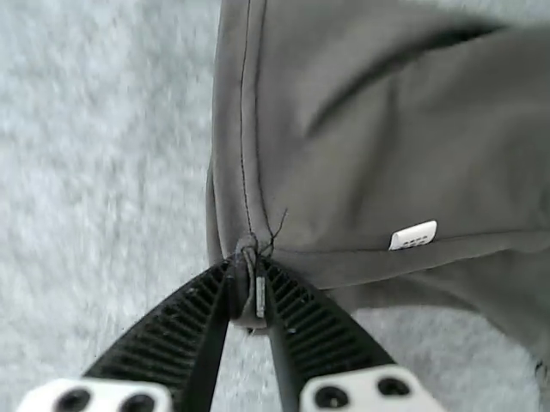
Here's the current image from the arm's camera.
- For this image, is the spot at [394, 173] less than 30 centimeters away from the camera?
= Yep
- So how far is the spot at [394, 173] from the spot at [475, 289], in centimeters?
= 8.5
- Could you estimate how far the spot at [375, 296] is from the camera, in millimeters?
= 214
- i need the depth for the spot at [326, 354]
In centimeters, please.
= 8.7
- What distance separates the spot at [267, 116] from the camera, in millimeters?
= 169
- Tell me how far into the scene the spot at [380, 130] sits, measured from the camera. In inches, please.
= 6.8
